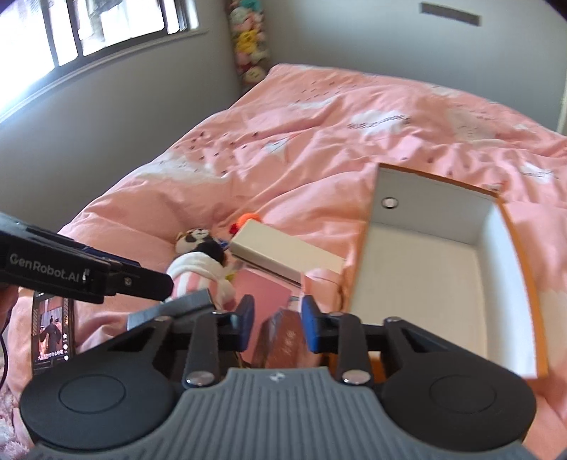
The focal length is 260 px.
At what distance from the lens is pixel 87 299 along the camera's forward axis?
86 mm

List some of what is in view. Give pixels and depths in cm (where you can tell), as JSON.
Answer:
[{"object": "grey wall", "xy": [106, 124], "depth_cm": 109.1}, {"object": "bright window", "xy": [106, 28]}, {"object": "brown box", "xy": [283, 339], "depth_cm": 20.0}, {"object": "phone", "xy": [53, 329]}, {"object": "orange box", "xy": [524, 262]}]

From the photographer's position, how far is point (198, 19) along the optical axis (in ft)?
4.294

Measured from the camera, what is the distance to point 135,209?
14.57 inches

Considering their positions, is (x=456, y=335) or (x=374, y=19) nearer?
(x=456, y=335)

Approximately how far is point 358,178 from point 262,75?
5.852 feet

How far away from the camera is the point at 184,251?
14.32 inches

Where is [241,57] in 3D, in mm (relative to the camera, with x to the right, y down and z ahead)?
(-288, -1400, 1691)

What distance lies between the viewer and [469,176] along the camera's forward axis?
1.522 feet

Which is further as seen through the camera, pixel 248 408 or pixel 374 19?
pixel 374 19

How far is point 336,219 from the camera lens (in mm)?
424

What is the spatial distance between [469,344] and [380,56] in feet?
6.194

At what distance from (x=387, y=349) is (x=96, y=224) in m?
0.375

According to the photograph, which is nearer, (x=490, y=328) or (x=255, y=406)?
(x=255, y=406)

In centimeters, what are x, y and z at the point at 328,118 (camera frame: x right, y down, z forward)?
(13.9, -33.7, 68.3)

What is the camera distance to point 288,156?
0.569 meters

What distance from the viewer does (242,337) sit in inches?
3.73

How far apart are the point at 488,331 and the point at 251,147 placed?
23.98 inches
